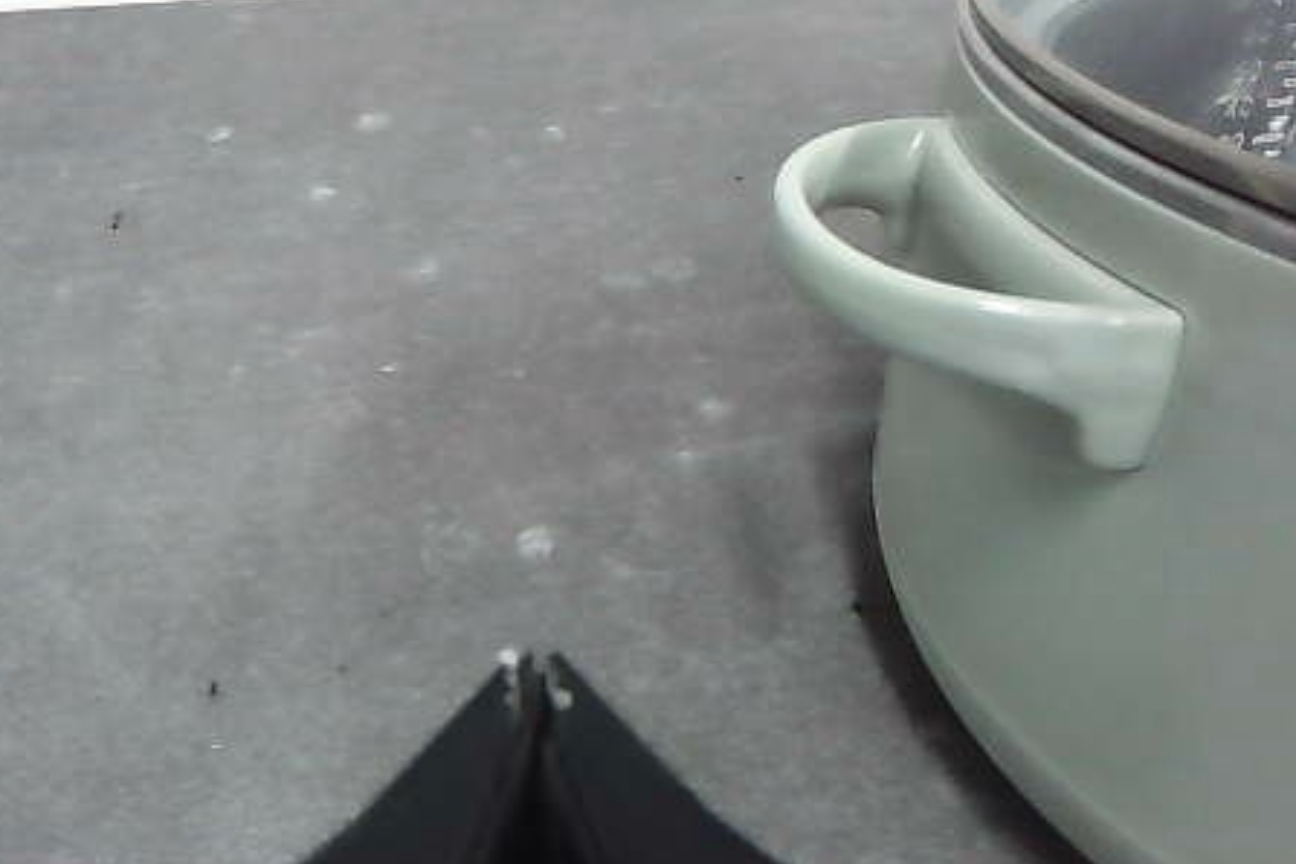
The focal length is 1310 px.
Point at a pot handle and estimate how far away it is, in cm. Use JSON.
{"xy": [1097, 358], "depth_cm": 17.5}
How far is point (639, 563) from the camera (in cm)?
32.7
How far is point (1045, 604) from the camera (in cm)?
21.5
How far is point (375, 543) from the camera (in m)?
0.340
